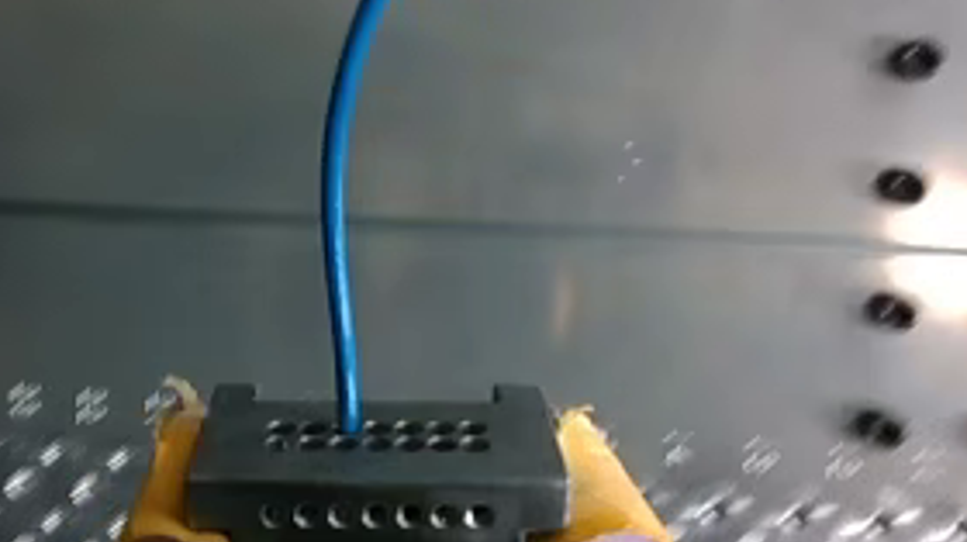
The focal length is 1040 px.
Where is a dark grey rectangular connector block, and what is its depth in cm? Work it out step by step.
Position in the image: (443, 481)
Opposite edges: (191, 471), (564, 471)
Size in pixels = 564 − 191 = 373 px
Real size ≈ 3.9 cm
Depth = focal length × real size ÷ size in pixels = 1040 × 3.9 ÷ 373 = 10.9 cm
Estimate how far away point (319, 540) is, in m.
0.11
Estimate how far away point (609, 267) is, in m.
0.26
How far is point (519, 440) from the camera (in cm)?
11.4
